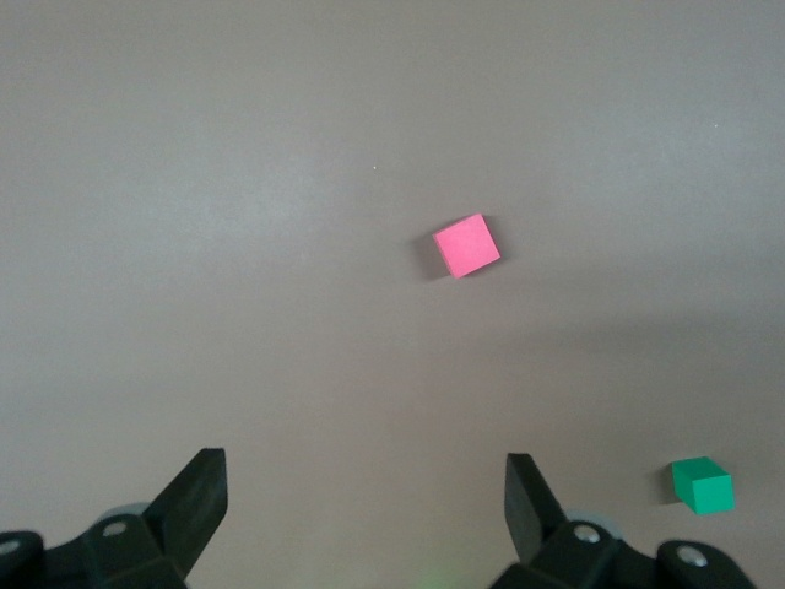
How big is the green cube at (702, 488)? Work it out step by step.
Real size ~ 6.9 cm
Opposite edges: (698, 458), (706, 513)
Size in pixels = sqrt((706 - 698)**2 + (513 - 458)**2) = 56 px
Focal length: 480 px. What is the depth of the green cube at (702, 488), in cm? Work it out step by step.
Distance = focal length * real size / size in pixels = 480 * 6.9 / 56 = 59.1 cm
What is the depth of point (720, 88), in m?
0.586
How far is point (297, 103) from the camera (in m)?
0.604
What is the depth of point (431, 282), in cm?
63.3
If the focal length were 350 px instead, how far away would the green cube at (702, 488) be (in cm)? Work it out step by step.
Distance = focal length * real size / size in pixels = 350 * 6.9 / 56 = 43.1 cm
